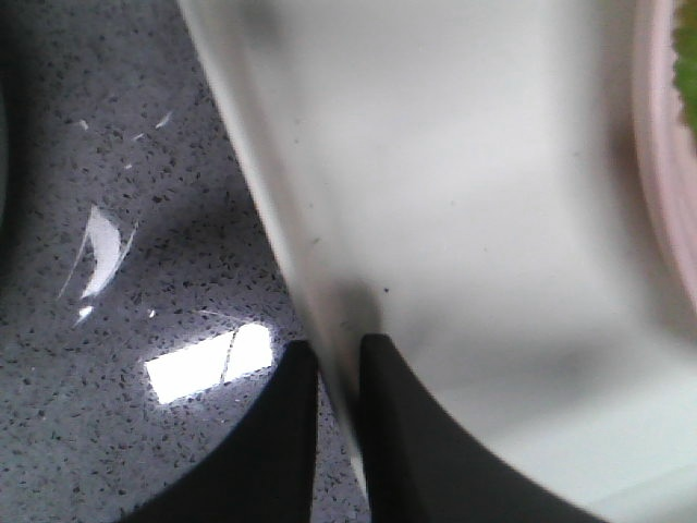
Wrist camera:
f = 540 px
Input: How much more distant from the viewpoint is the spot at pixel (147, 178) than the spot at pixel (384, 478)? (in m) A rough figure will do.
Output: 0.11 meters.
Input: Please report the distance between the lens and the spot at pixel (122, 385). (in m) A rough figure will do.
Output: 0.21 meters.
Input: How far would I have to move to get from the spot at pixel (384, 478) to the spot at pixel (611, 457) in a straight line? (in m) A rough figure will do.
Output: 0.09 meters.
Input: The spot at pixel (466, 393) is how far from the camera? (in m) A rough figure will do.
Output: 0.13 meters.
